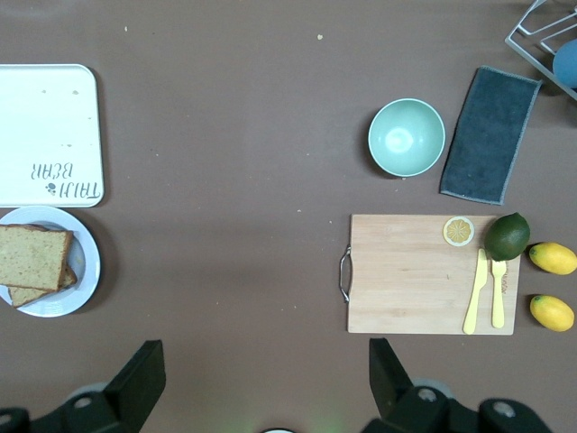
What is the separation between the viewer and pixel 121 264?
695 mm

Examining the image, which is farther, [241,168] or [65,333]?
[65,333]

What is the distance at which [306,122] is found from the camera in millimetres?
654

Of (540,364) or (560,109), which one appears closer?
(560,109)

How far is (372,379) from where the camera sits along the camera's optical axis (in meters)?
0.14

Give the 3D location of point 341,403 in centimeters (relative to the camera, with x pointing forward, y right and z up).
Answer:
(72.2, 10.6, -38.7)

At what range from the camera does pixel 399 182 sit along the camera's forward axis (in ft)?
2.18

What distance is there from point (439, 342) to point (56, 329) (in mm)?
785

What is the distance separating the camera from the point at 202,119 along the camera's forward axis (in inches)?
25.85

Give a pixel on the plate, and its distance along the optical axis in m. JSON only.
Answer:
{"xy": [86, 271], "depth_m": 0.670}

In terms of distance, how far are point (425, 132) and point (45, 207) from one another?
0.72m

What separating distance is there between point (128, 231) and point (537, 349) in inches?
33.56

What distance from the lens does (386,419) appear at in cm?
9.0

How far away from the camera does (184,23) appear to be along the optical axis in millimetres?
636

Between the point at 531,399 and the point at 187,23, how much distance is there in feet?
3.29

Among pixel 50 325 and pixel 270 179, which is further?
pixel 50 325

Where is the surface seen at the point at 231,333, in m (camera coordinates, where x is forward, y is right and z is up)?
(0.707, -0.120, -0.234)

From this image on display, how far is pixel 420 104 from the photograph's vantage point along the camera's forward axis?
603 millimetres
